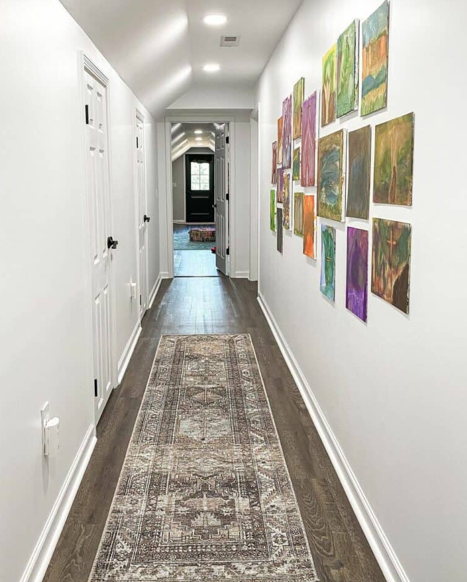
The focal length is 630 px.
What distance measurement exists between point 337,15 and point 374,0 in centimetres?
64

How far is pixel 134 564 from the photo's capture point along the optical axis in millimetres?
2216

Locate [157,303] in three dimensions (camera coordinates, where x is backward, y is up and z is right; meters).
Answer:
(-6.93, -0.14, -0.83)

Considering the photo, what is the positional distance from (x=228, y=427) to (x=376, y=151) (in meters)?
1.81

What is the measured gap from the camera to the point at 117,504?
264 cm

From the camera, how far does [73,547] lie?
7.66ft

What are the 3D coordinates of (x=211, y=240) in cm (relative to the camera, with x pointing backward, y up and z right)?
(-1371, 109, -49)

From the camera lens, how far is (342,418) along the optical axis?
2899 mm

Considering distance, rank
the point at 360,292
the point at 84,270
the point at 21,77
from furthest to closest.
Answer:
the point at 84,270, the point at 360,292, the point at 21,77

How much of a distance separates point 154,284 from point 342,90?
5.07 metres

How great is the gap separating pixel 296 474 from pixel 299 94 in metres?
2.34

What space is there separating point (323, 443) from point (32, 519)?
1.60 m

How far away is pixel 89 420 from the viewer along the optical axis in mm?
3228

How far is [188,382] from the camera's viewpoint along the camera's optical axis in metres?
4.25

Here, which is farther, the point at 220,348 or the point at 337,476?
the point at 220,348

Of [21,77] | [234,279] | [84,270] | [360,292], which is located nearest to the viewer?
[21,77]

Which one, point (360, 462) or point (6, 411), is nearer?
point (6, 411)

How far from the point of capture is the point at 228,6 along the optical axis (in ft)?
13.5

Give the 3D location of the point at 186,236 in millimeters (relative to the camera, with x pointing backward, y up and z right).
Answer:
(-15044, 1286, -1118)

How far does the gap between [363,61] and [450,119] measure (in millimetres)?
970

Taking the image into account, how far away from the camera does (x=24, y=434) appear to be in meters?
2.04

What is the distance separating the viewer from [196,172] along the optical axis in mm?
19415

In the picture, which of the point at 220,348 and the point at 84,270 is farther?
the point at 220,348
